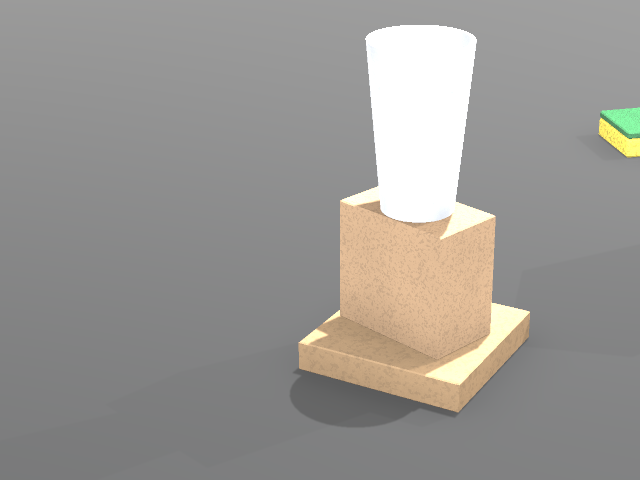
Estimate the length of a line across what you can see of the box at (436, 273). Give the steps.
Real size ≈ 10.0 cm
Edge pixels: (340, 269), (492, 276)
Size in the image = √((492 − 340)² + (276 − 269)²) = 152 px
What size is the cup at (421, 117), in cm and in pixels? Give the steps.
Real size ≈ 12.2 cm
Edge pixels: (421, 25), (421, 222)
Size in the image = 222 − 25 = 197 px
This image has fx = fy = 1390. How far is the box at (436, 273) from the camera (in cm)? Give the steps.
Distance from the camera = focal length × real size ÷ size in the image = 1390 × 10.0 ÷ 152 = 91.4 cm
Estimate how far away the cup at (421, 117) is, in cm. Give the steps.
Distance from the camera = focal length × real size ÷ size in the image = 1390 × 12.2 ÷ 197 = 86.1 cm
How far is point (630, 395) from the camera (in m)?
0.865
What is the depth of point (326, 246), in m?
1.078
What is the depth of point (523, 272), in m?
1.032
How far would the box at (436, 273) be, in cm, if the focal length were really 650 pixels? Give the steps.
Distance from the camera = focal length × real size ÷ size in the image = 650 × 10.0 ÷ 152 = 42.8 cm
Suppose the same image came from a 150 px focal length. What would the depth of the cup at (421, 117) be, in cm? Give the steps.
Distance from the camera = focal length × real size ÷ size in the image = 150 × 12.2 ÷ 197 = 9.3 cm
